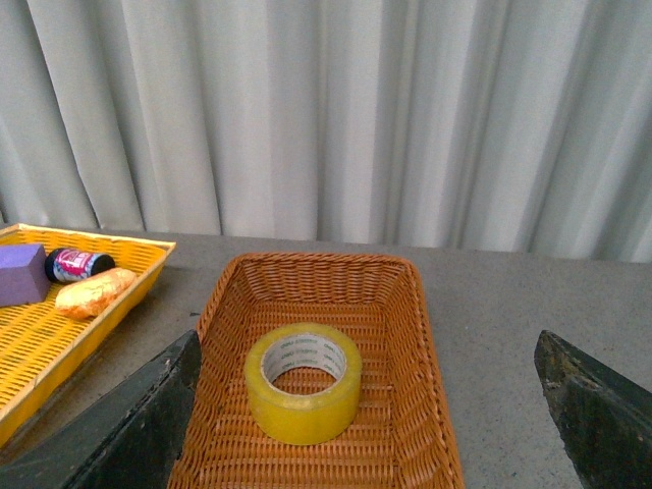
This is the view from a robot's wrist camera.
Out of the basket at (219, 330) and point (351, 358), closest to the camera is point (351, 358).
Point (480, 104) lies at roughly 24 in from the camera.
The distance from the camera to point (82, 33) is 22 in.
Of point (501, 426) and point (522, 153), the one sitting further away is point (522, 153).
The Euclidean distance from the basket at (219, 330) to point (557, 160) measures 23 in.
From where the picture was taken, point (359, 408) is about 16 in away.
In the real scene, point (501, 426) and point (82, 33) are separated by 28 in, point to point.
